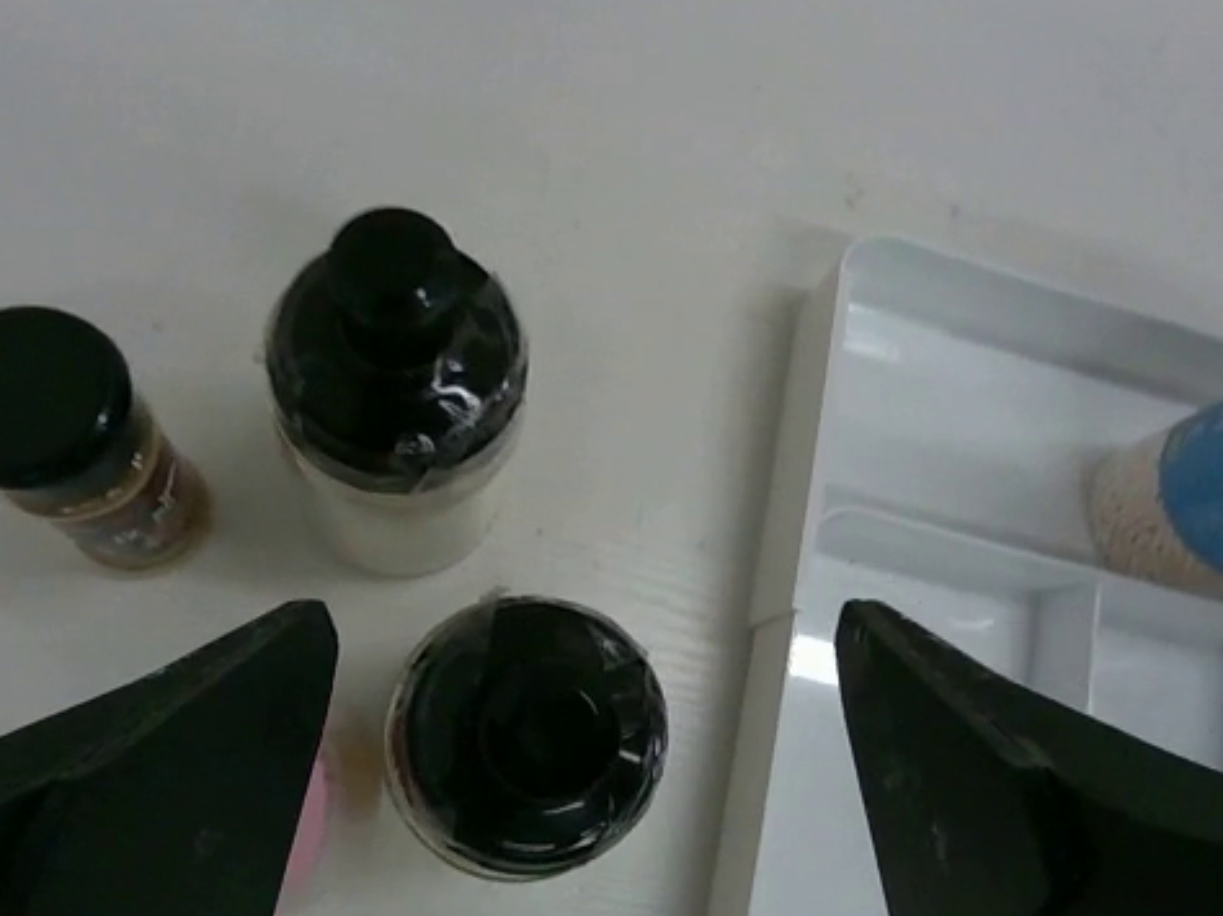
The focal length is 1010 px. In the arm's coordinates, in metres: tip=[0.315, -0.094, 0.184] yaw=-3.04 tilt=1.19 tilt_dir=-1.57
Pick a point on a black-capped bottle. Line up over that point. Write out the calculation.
Black-capped bottle: at (525, 734)
Where the gripper would land: (538, 666)
Gap right in the image ≈ -0.002 m
Gap up in the image ≈ -0.013 m
Image right, in the arm's axes = (cos(yaw), sin(yaw)) = (cos(-3.04), sin(-3.04)) = (-0.995, -0.101)
Image up, in the arm's axes = (-sin(yaw), cos(yaw)) = (0.101, -0.995)
Move = gap right · image right + gap up · image up = -0.002 · (-0.995, -0.101) + (-0.013) · (0.101, -0.995) = (0.001, 0.013) m
Goal = tip + move = (0.315, -0.094) + (0.001, 0.013) = (0.316, -0.081) m
Length of the move = √(0.001² + 0.013²) = 0.013 m
Lined up already (within 0.02 m)? 0.013 < 0.02, so yes
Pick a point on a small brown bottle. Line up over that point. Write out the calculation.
Small brown bottle: at (55, 427)
Where the gripper would land: (538, 666)
Gap right in the image ≈ -0.098 m
Gap up in the image ≈ 0.051 m
Image right, in the arm's axes = (cos(yaw), sin(yaw)) = (cos(-3.04), sin(-3.04)) = (-0.995, -0.101)
Image up, in the arm's axes = (-sin(yaw), cos(yaw)) = (0.101, -0.995)
Move = gap right · image right + gap up · image up = -0.098 · (-0.995, -0.101) + 0.051 · (0.101, -0.995) = (0.103, -0.041) m
Goal = tip + move = (0.315, -0.094) + (0.103, -0.041) = (0.418, -0.135) m
Length of the move = √(0.103² + (-0.041)²) = 0.111 m
Lined up already (within 0.02 m)? 0.111 ≥ 0.02, so no
